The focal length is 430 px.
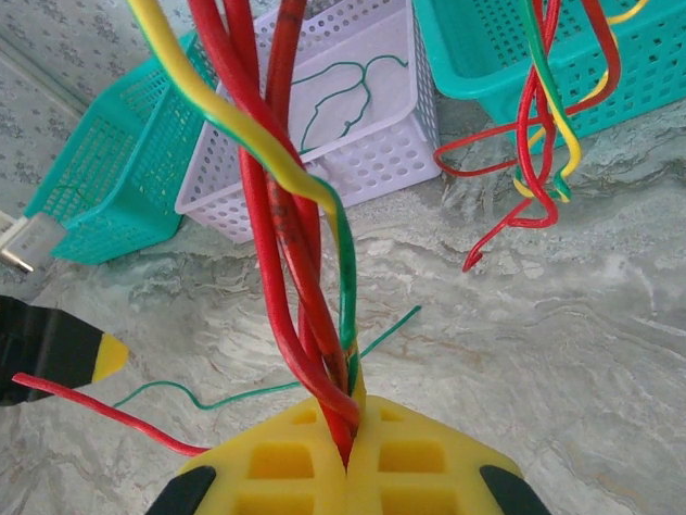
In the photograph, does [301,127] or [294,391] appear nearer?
[294,391]

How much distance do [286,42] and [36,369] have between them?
29.4 centimetres

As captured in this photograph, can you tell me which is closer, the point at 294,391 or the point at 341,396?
the point at 341,396

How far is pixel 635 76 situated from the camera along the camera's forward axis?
10.08 inches

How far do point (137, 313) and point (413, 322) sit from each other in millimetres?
359

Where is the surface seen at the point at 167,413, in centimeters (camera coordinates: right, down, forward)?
(-16.3, 14.5, 39.0)

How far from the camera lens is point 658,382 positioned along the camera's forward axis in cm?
21.4

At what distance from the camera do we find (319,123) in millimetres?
506

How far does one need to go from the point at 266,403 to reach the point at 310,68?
45.6 centimetres

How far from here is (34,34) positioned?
746mm

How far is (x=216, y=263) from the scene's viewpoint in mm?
474

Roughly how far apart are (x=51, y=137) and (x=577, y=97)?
0.91 m

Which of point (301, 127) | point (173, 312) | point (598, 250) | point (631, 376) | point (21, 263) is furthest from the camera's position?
point (301, 127)

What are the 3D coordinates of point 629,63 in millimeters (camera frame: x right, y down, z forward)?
(166, -113, 244)

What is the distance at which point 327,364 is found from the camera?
2.73 inches

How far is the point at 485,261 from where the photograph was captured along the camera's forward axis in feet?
0.99

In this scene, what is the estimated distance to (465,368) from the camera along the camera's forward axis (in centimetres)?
27.0

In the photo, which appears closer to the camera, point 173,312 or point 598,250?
point 598,250

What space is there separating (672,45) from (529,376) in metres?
0.20

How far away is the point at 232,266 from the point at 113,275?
246 millimetres

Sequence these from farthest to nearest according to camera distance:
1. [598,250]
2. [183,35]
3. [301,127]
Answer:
[183,35] > [301,127] > [598,250]

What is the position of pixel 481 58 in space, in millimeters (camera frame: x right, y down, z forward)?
(130, -187, 397)

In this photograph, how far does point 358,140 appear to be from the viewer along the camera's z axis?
319mm
